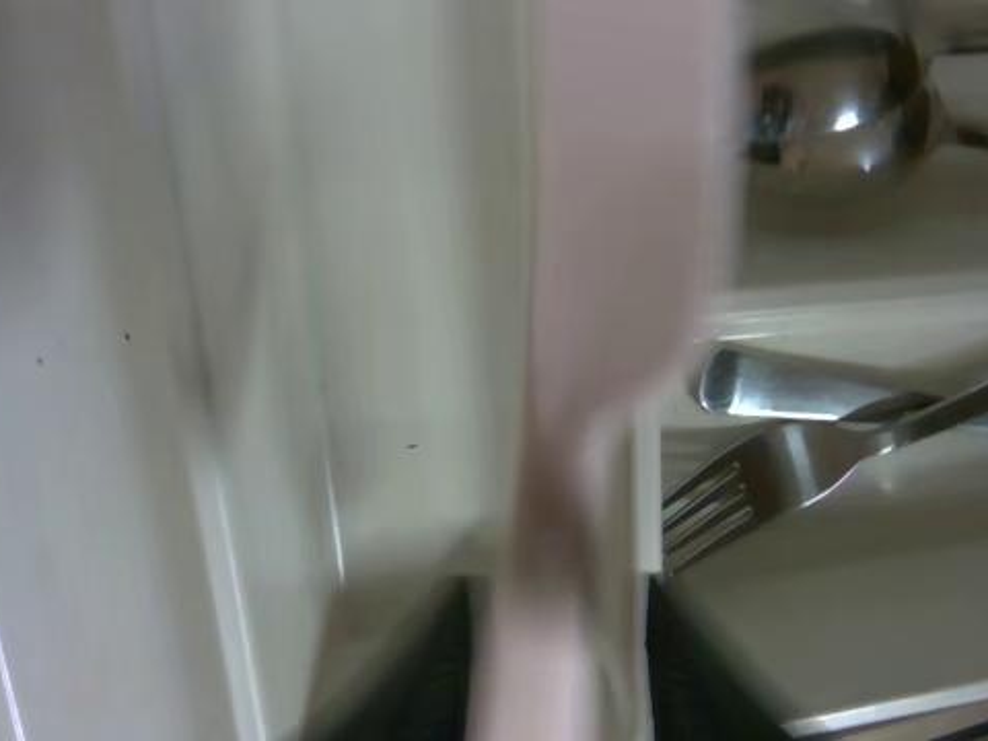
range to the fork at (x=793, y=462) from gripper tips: 0.118 m
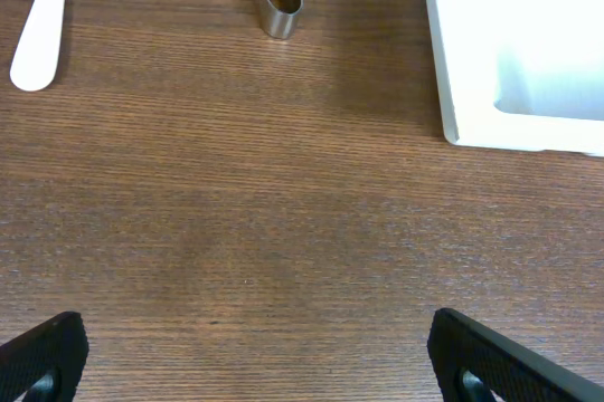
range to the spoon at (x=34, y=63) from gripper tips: 0.188 m
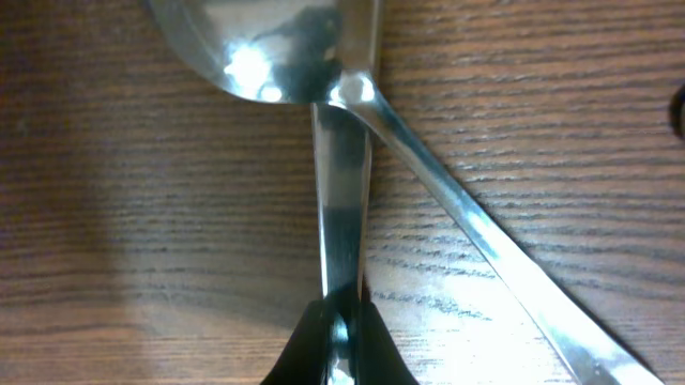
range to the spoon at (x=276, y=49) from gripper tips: 0.069 m
